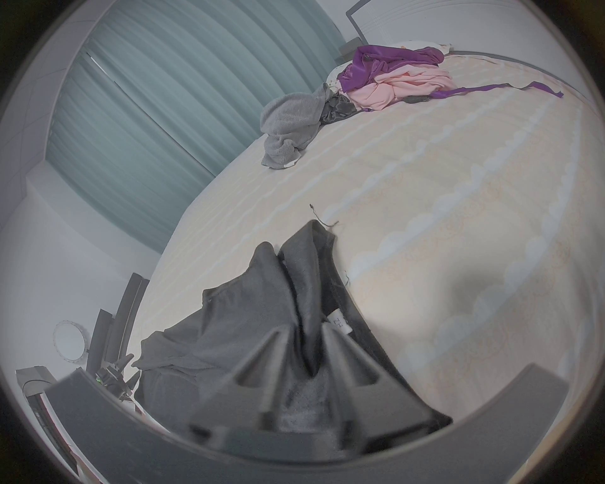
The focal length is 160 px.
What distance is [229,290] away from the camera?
0.204 m

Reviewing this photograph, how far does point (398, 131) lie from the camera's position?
0.621ft

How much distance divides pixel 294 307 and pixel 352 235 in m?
0.081

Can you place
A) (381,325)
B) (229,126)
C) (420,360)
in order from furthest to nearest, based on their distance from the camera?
(229,126) > (381,325) > (420,360)

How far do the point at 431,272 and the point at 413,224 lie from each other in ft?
0.140

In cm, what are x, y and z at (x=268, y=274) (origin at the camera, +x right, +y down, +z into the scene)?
(-3.6, 3.4, 17.1)

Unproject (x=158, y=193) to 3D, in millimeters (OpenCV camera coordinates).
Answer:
(-1597, -540, 1413)

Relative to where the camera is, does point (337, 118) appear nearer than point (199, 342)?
No

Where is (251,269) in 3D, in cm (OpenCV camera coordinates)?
(-6.2, 3.3, 19.4)

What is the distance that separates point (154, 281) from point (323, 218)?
899 mm

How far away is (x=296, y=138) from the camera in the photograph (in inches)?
13.04

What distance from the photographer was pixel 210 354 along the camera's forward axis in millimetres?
157

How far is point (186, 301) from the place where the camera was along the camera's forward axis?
28.2 centimetres

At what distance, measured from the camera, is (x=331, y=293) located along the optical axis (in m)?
0.125

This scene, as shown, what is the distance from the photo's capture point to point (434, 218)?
0.107 metres

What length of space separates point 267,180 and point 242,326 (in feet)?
0.986

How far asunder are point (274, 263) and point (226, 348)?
111mm

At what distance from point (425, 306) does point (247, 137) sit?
1638mm

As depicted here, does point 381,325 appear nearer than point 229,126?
Yes

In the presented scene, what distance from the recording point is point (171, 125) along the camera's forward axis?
1008mm

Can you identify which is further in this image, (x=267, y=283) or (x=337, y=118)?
(x=337, y=118)

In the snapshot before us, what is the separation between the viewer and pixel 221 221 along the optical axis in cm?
39.0

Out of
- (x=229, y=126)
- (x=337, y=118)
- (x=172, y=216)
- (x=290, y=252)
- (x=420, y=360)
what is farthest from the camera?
(x=172, y=216)
